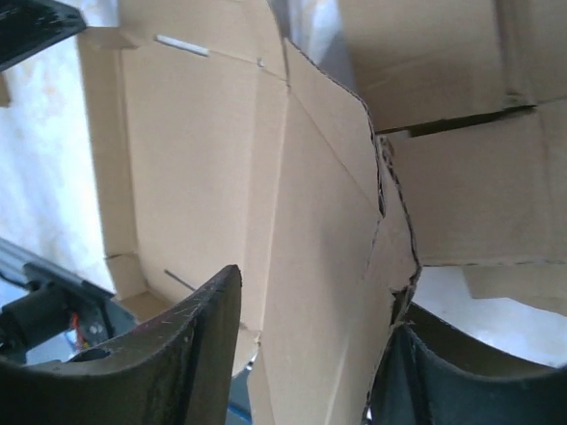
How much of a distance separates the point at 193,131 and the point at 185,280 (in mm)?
139

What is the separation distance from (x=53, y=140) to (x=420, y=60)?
0.397 metres

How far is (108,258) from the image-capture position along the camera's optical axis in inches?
15.27

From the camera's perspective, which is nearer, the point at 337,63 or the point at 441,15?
the point at 441,15

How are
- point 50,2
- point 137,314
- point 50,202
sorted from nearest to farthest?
point 50,2
point 137,314
point 50,202

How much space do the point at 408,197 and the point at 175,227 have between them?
0.228 metres

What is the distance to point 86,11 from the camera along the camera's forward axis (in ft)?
1.044

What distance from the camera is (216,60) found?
25.6 cm

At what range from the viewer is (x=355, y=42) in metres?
0.162

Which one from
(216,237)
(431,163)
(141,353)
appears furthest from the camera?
(216,237)

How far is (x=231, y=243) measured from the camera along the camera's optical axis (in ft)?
1.014

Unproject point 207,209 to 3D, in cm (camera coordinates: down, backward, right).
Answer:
(-0.2, -31.4, -5.6)

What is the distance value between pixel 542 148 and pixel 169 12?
22.9cm

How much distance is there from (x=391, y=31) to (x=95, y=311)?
47.0cm

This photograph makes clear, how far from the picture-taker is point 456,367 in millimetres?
61

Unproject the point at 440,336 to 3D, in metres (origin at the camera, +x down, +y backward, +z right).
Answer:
(0.025, -0.081, 0.031)

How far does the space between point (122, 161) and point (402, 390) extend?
318 millimetres

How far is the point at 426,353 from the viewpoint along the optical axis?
7.1 cm

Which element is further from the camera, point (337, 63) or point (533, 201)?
point (337, 63)

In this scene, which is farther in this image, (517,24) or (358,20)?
(358,20)

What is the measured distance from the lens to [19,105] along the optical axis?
17.53 inches

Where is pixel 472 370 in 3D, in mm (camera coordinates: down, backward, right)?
(23, -60, 28)

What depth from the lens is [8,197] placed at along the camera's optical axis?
569mm
